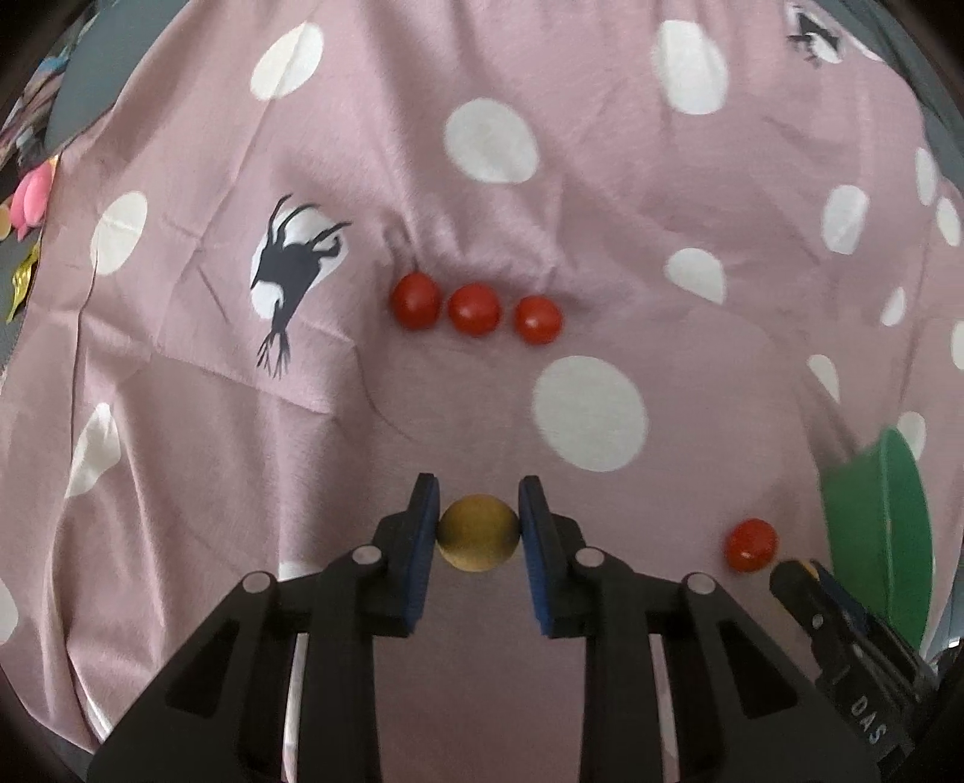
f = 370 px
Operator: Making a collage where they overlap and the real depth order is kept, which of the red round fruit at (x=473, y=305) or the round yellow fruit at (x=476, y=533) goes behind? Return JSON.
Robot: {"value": "the red round fruit"}
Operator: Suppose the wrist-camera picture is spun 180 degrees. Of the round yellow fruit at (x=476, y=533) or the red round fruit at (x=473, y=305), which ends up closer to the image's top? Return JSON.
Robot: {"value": "the round yellow fruit"}
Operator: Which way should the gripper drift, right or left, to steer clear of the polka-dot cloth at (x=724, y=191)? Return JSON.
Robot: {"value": "left"}
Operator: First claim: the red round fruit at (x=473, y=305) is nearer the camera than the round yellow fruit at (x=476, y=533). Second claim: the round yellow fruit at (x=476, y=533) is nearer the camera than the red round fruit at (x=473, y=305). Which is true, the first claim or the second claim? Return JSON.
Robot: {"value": "the second claim"}
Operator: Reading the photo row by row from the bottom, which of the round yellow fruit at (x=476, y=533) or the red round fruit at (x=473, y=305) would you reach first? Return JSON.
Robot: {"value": "the round yellow fruit"}
